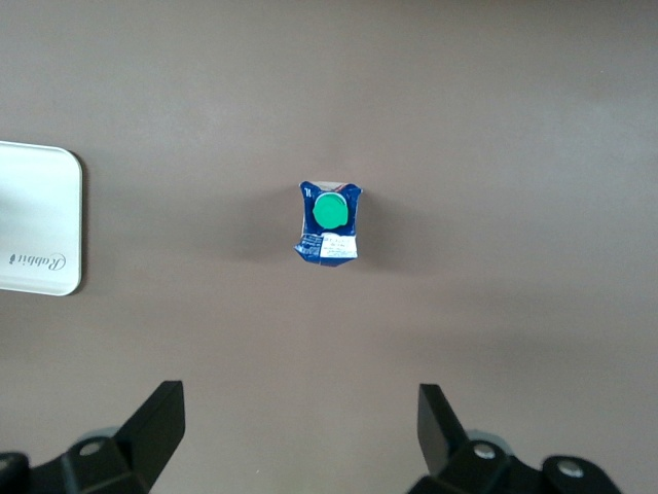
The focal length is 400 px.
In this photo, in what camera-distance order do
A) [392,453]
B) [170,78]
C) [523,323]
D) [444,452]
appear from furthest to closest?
[392,453], [523,323], [170,78], [444,452]

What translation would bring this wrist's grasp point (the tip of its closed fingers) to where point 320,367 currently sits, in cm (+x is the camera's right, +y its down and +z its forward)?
(-0.7, 12.5, 45.2)

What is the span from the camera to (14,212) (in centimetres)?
58.6

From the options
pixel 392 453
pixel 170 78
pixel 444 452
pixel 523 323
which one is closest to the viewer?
pixel 444 452

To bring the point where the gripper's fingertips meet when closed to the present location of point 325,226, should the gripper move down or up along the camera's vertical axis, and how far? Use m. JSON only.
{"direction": "up", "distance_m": 0.080}

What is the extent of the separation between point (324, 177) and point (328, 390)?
12.89 inches

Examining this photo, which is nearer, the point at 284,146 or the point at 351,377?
the point at 284,146

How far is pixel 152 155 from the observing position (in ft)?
1.876

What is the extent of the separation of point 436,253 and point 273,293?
0.811 ft

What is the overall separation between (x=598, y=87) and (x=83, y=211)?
0.750m

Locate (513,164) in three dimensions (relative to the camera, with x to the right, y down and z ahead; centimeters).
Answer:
(25.4, -11.8, 55.3)

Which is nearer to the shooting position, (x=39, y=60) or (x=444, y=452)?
(x=444, y=452)

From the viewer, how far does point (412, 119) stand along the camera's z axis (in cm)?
54.9

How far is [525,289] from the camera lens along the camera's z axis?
582 mm

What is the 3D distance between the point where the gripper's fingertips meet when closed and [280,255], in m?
0.433

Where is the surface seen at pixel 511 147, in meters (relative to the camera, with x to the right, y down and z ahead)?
(0.250, -0.140, 0.550)

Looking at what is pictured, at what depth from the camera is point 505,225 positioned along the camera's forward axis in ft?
1.862

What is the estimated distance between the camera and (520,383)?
0.606 meters

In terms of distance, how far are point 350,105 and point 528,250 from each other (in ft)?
1.079

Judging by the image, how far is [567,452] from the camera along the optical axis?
2.041 ft

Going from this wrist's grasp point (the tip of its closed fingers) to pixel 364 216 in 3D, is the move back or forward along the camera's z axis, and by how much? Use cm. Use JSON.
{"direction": "forward", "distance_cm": 41.0}

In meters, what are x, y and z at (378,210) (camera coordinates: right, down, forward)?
(0.067, -0.055, 0.572)

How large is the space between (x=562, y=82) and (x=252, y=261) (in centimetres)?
49.8

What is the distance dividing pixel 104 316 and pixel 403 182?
50.0 cm

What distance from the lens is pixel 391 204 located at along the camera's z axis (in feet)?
1.868

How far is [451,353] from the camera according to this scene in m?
0.603
